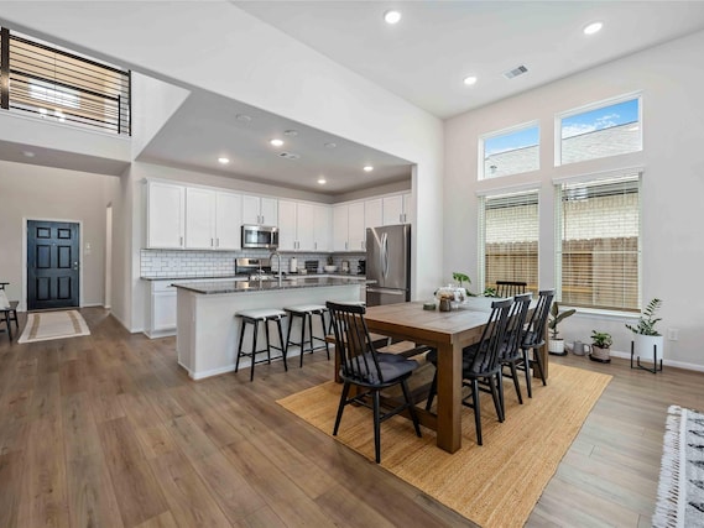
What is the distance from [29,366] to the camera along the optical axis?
11.6 feet

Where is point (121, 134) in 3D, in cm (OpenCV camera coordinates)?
(-371, -209, 512)

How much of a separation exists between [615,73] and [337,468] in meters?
5.38

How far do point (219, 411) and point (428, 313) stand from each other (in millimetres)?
1933

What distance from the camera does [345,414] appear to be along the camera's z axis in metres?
2.60

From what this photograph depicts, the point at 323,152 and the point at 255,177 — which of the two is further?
the point at 255,177

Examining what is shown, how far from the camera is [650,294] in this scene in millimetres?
3931

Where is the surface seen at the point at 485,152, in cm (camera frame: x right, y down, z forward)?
(215, -180, 532)

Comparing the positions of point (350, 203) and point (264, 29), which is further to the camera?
point (350, 203)

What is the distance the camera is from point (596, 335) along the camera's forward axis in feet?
13.4

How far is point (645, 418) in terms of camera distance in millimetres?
2580

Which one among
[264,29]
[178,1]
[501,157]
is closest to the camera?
[178,1]

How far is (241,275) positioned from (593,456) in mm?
5636

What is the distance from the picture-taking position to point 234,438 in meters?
2.25

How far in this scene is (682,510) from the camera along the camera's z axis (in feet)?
5.41

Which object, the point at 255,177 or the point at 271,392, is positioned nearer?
the point at 271,392

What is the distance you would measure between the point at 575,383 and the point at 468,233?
2.76 meters

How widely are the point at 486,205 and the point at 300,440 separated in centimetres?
453

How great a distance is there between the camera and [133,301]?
5.15 metres

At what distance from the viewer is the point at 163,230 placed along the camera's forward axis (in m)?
5.16

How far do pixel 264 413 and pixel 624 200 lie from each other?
15.7 ft

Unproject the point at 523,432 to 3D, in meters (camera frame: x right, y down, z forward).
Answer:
(1.24, 1.22, 2.38)

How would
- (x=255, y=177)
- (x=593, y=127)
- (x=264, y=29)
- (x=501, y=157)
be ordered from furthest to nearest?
(x=255, y=177), (x=501, y=157), (x=593, y=127), (x=264, y=29)
